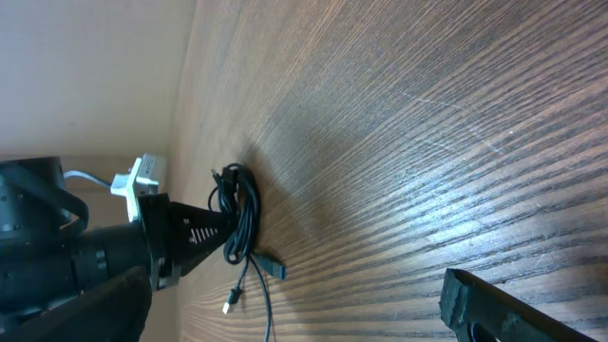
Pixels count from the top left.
1. For alignment with the small plug at (235, 293), what lateral step should the arm take?
8.0 centimeters left.
2. Say the depth of the small plug at (235, 293).
36.7 centimeters.
